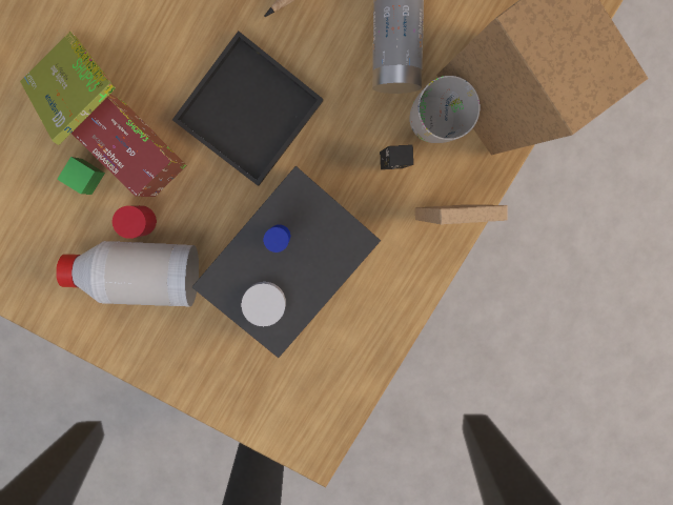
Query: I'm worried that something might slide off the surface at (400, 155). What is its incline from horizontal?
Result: 0°
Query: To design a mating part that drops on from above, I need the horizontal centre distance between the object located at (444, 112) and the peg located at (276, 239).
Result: 17.8 centimetres
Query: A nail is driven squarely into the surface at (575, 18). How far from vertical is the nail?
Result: 0°
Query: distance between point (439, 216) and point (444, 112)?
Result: 13.1 centimetres
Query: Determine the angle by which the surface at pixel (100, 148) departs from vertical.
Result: 90°
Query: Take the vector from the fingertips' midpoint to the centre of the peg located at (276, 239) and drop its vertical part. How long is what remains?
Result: 2.3 centimetres
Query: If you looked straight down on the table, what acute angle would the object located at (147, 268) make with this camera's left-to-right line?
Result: 3°
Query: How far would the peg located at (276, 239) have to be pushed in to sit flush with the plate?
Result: 4.4 centimetres
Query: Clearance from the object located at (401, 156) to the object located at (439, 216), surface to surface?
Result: 4.0 centimetres
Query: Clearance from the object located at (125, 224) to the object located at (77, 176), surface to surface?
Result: 3.6 centimetres
